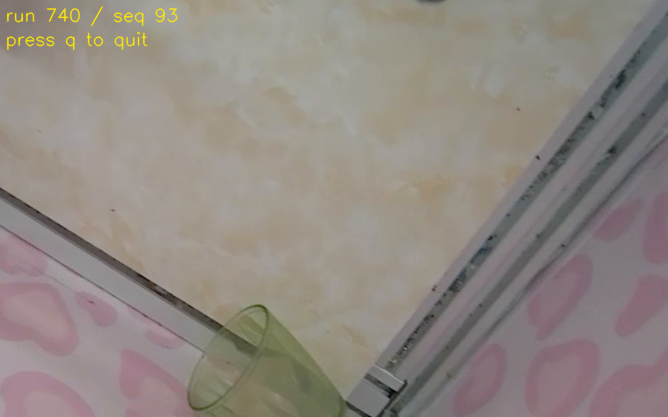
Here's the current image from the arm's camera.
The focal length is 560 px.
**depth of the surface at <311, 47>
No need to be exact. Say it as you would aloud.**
three hundred seventy-two millimetres

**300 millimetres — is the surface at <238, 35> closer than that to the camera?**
no

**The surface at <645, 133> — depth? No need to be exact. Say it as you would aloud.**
four hundred twenty-nine millimetres

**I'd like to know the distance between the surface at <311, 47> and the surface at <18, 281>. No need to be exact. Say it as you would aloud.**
two hundred fifty-eight millimetres

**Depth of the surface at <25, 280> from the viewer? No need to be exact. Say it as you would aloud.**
three hundred eighty-three millimetres

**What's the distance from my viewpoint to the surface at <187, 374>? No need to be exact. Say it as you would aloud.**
four hundred twelve millimetres

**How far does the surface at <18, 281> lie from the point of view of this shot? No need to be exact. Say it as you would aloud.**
three hundred seventy-nine millimetres

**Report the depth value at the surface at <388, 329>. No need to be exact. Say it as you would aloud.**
four hundred twenty-three millimetres

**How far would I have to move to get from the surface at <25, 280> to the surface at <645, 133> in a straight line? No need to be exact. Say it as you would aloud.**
four hundred thirty-eight millimetres

